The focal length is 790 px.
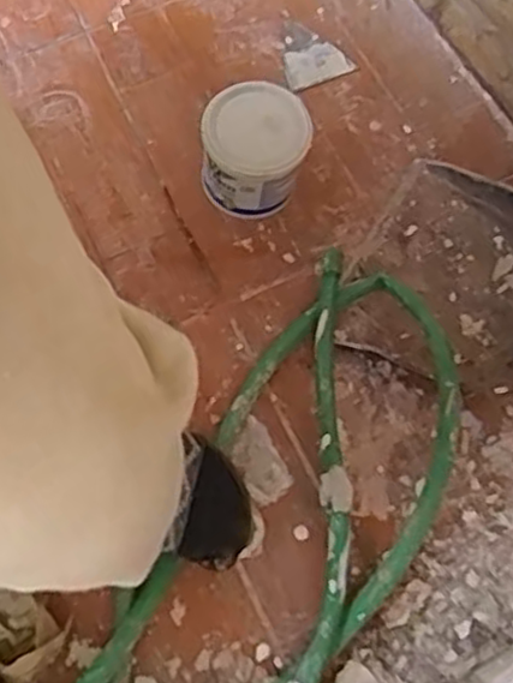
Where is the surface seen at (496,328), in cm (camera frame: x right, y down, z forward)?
(25.3, -2.0, 87.7)

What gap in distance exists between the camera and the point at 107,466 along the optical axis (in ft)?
1.019

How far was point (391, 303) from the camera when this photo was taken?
0.853 meters

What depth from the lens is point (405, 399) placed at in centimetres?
84.9

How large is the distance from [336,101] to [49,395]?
2.419ft

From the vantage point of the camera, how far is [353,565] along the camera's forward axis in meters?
0.796

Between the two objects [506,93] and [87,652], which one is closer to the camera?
[87,652]

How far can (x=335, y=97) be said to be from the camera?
94.8 centimetres

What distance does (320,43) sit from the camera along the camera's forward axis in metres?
0.969

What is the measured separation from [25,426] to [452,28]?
0.846 m

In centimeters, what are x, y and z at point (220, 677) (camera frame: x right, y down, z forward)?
(-3.5, 28.8, 76.2)

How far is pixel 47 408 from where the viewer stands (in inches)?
11.98

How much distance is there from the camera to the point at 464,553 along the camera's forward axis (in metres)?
0.812

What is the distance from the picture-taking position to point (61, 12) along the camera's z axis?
3.098 ft

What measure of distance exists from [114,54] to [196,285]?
0.326 metres

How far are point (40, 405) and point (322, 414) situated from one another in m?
0.509

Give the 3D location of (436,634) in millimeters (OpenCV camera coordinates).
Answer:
(158, 255, 788)

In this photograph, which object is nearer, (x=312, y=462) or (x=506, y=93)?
(x=312, y=462)

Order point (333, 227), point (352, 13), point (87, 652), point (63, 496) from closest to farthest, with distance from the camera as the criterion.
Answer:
point (63, 496), point (87, 652), point (333, 227), point (352, 13)

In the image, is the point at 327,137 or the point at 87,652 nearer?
the point at 87,652

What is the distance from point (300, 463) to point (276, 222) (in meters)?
0.262

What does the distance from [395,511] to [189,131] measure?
1.541ft

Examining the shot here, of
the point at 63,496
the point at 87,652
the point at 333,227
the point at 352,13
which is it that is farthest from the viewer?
the point at 352,13
